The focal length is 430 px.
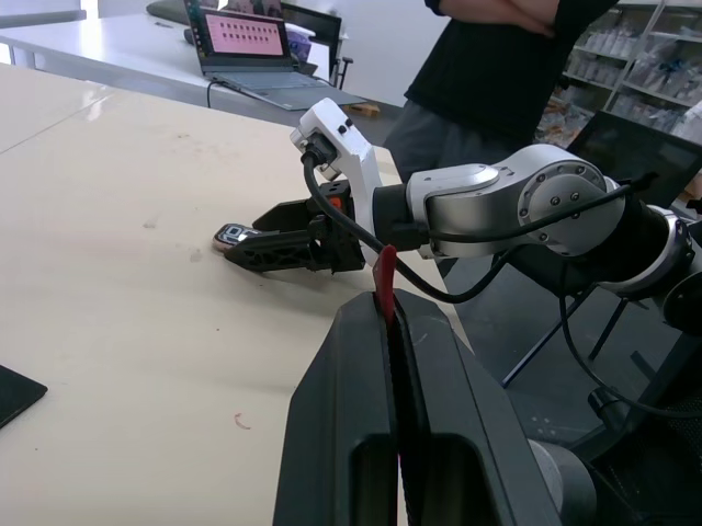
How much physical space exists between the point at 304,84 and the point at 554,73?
55.6 centimetres

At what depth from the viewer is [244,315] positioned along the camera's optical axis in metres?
0.293

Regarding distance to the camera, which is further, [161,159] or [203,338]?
[161,159]

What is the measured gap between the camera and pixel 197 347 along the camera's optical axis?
258 millimetres

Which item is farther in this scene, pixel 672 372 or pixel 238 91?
pixel 238 91

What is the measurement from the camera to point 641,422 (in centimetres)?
48.5

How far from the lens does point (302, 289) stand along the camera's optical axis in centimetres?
33.2

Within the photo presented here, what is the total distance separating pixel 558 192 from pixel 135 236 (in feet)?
1.025

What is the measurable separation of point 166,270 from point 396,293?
0.875 feet

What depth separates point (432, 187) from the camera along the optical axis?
297 millimetres

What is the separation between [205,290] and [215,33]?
792 mm

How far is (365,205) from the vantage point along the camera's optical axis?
0.307m

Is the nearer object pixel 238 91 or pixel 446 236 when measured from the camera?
pixel 446 236

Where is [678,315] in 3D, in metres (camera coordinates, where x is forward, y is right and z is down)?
(0.299, 0.237, 0.036)

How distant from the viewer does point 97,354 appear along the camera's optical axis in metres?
0.236

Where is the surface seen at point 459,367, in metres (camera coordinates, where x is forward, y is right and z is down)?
(0.068, 0.018, 0.016)

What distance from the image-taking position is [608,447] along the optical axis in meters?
0.506
